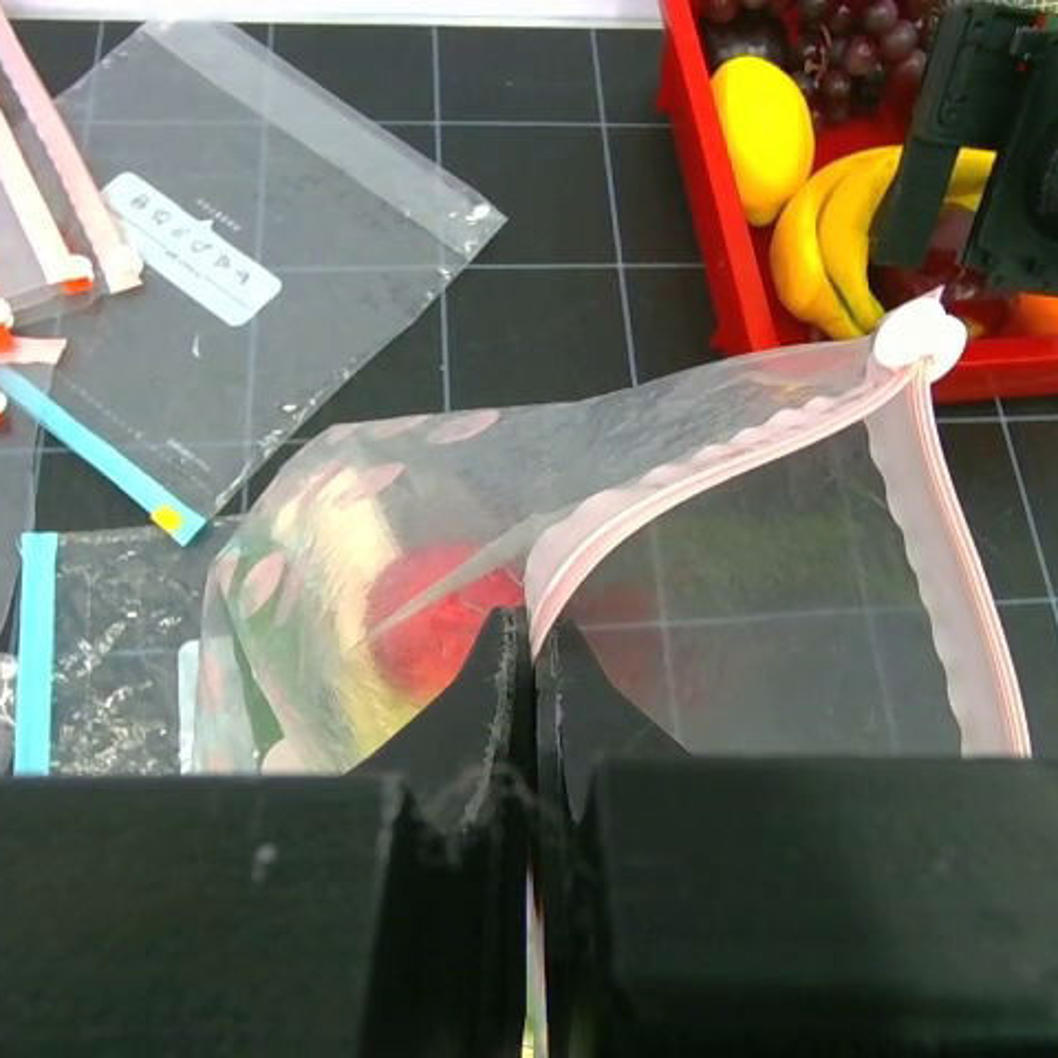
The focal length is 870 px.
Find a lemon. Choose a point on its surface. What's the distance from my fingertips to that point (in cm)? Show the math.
Where the fingertips would meet: at (533, 640), depth ≈ 14.9 cm
Lemon: at (763, 111), depth ≈ 46.8 cm
Ahead = object depth - fingertip depth = 46.8 - 14.9 = 31.9 cm
Right of the fingertips ≈ 11.8 cm
Down from the fingertips ≈ -24.8 cm
Straight-line distance = √(ahead² + right² + down²) = √(31.9² + 11.8² + (-24.8)²) = 42.1 cm
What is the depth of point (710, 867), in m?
0.032
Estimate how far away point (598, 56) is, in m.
0.561
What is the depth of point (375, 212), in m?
0.501
